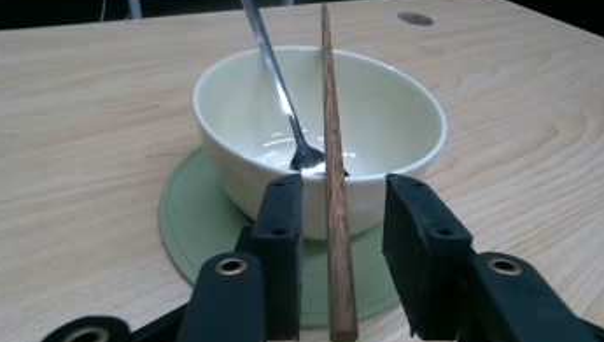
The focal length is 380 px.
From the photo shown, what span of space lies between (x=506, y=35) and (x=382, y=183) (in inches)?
19.20

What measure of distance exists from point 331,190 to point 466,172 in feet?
0.64

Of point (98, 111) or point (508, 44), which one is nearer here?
point (98, 111)

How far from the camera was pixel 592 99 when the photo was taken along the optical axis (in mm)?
392

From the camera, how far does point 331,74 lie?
0.626ft

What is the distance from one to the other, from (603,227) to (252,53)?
24.7 cm

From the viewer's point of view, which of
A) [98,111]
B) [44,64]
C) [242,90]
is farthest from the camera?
[44,64]

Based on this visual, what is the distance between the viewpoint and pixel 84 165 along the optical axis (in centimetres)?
23.3

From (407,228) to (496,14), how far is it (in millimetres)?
631

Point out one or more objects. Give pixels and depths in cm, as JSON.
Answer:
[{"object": "bowl", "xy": [391, 114], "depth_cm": 22.1}, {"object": "brown chopstick", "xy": [333, 134], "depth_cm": 14.2}]

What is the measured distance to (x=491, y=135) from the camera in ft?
1.02

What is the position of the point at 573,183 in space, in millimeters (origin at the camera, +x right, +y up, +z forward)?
(200, -9, 275)

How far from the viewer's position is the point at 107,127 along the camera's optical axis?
0.867 ft

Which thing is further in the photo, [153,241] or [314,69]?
[314,69]

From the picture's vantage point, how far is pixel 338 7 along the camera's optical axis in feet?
1.71

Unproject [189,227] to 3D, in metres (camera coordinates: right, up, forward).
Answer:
(-0.059, -0.030, 0.200)

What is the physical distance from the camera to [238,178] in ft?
0.52

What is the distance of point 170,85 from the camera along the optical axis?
1.041 ft
